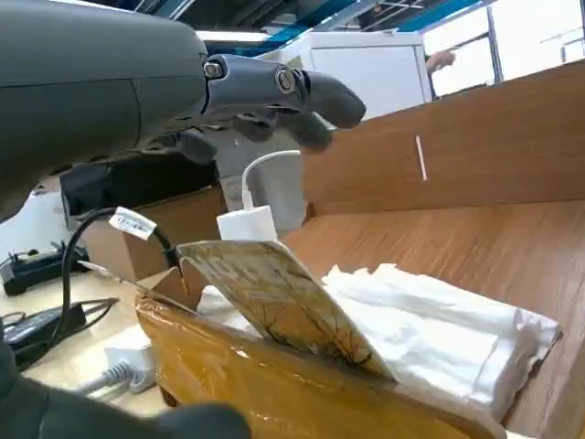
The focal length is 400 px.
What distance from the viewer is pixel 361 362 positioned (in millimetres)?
105

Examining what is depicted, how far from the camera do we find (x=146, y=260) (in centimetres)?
65.7

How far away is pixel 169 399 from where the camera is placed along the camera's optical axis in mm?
226

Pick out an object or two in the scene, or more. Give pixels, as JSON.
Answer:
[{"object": "cards", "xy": [281, 297]}]

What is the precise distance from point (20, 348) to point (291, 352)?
34.0cm

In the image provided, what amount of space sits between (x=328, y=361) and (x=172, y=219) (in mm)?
600

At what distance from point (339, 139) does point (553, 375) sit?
0.639 feet

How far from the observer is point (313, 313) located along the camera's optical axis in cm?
10.0

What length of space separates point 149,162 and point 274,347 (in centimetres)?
57.9

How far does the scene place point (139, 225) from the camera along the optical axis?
0.309 metres

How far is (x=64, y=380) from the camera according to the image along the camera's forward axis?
0.302 meters

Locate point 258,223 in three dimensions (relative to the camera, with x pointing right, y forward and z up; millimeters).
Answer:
(-33, 372, -4)

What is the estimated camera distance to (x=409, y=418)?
3.79 inches

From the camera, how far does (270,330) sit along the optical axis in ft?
0.423

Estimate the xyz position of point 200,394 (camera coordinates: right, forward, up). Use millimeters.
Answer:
(-45, 188, -85)
